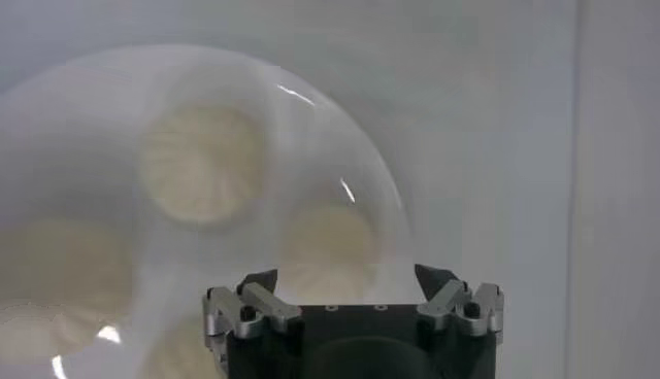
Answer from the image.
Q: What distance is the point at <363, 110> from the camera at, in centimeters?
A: 29.6 cm
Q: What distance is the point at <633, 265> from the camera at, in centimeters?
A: 40.4 cm
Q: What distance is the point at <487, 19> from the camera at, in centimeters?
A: 34.9 cm
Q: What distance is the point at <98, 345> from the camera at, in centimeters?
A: 21.9 cm
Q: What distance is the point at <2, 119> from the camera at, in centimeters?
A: 19.7 cm
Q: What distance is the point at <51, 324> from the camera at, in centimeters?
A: 21.0 cm
